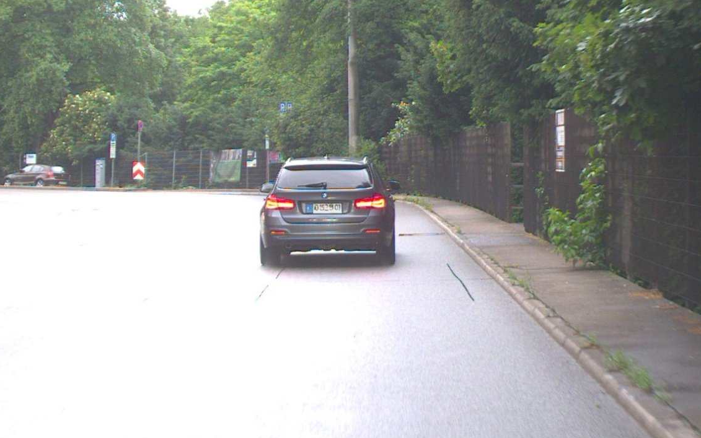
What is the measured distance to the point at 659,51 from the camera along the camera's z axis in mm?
14506

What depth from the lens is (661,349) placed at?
14.7 meters

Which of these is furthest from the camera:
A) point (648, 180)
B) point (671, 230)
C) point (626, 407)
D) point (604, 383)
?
point (648, 180)

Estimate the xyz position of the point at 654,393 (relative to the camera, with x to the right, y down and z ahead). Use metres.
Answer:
(1.77, 1.01, 12.35)

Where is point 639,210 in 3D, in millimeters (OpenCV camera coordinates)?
(3077, -92, 22594)

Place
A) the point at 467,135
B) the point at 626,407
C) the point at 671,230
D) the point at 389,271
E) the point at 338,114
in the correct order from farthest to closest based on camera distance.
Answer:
the point at 338,114 > the point at 467,135 > the point at 389,271 > the point at 671,230 > the point at 626,407

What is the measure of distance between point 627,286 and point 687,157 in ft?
8.23

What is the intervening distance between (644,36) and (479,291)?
28.0ft

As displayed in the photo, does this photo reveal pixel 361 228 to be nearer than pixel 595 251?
No

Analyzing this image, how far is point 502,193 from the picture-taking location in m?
47.4

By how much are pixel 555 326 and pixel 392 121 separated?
57.9m

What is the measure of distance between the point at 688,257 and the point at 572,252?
29.0 feet

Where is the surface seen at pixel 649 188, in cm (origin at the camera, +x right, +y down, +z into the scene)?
(309, -32, 2187)

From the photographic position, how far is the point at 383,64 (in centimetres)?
7811

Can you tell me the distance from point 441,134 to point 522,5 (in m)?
34.9

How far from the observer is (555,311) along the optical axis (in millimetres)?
18668

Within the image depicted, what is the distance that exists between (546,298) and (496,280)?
143 inches

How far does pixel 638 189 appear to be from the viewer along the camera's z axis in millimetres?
22841

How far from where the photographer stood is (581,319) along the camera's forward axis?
1741cm

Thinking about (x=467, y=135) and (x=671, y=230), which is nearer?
(x=671, y=230)

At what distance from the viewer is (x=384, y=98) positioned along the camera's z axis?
78262 mm

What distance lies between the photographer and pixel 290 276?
1003 inches

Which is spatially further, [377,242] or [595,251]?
[377,242]
